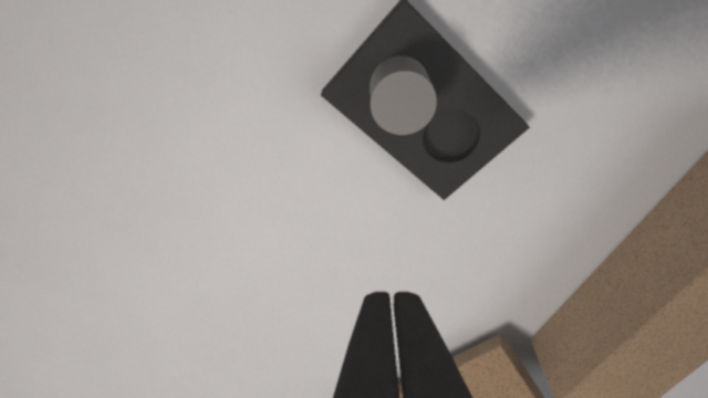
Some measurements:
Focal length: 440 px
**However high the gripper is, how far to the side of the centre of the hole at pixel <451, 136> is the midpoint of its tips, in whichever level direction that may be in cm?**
3.1 cm

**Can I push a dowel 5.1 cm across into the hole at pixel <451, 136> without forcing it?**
No

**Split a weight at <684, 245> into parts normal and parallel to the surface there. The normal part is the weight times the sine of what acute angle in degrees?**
0°

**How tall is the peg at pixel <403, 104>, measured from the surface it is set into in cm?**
2.3 cm

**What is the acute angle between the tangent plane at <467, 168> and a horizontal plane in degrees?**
0°

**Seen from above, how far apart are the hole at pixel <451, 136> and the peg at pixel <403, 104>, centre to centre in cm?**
3.2 cm

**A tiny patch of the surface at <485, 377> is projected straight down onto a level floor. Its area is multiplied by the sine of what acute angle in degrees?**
60°

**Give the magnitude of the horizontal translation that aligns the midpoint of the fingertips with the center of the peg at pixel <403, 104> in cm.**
3.2 cm

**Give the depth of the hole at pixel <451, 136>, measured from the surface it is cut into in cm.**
0.6 cm

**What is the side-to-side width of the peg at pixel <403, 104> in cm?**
2.4 cm

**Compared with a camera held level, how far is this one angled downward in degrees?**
59°

